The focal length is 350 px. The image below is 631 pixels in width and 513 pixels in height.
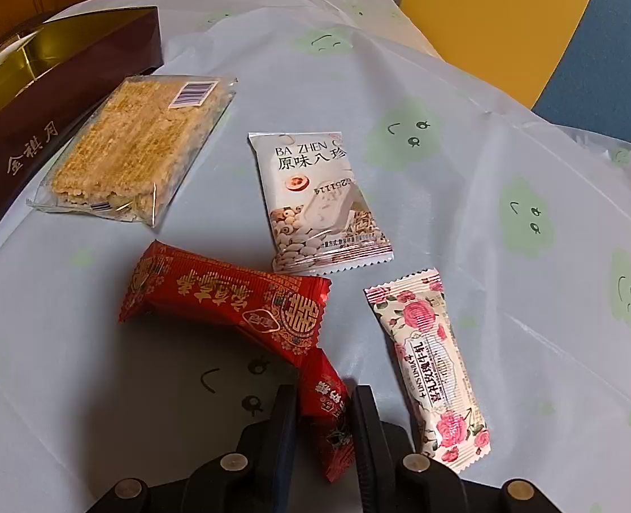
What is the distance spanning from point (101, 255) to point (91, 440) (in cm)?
7.9

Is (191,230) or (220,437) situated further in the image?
(191,230)

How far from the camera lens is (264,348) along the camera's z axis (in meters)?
0.123

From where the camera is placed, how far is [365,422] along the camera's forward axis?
9.1cm

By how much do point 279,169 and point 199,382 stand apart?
0.098 metres

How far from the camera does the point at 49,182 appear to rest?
5.25 inches

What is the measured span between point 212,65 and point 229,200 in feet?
0.457

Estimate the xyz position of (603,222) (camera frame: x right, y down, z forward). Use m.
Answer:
(0.213, -0.034, 0.192)

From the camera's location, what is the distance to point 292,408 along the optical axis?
9.6cm

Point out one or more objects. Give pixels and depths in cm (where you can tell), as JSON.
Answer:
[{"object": "clear crisp-rice pack", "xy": [139, 152]}, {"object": "larger red packet", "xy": [230, 305], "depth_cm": 11.4}, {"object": "small red packet", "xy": [329, 418], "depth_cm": 10.3}, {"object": "white Ba Zhen pack", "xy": [320, 203], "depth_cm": 14.6}, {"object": "rose-print bar", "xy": [427, 361], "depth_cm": 11.6}]

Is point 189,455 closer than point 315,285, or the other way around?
point 189,455

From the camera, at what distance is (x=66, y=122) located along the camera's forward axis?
16.5cm

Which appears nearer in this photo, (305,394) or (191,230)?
(305,394)

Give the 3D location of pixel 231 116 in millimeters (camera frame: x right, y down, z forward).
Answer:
(-48, -82, 186)

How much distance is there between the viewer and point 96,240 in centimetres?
13.7

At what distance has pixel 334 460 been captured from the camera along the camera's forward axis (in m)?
0.099

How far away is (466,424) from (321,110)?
182mm

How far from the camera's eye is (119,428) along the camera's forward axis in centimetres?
9.9
